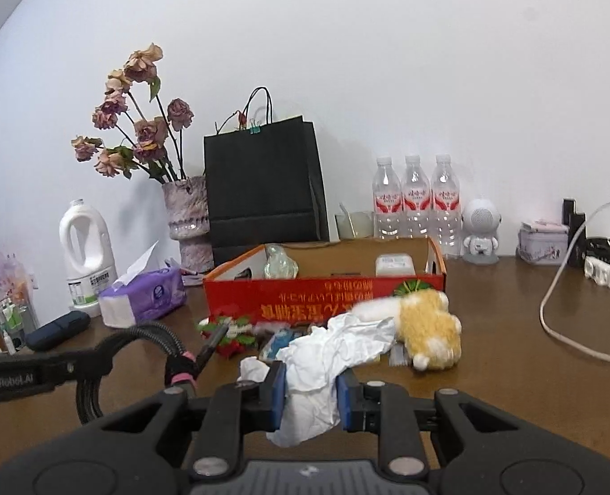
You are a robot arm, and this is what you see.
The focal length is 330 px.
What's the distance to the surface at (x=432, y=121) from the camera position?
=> About 64.5 centimetres.
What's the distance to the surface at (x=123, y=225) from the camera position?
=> About 98.7 centimetres.
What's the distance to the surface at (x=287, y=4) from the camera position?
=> About 67.2 centimetres.
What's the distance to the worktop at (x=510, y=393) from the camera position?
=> About 23.0 centimetres.
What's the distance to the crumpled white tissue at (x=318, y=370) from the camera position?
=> About 12.0 centimetres.
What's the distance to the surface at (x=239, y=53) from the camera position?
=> About 73.8 centimetres.
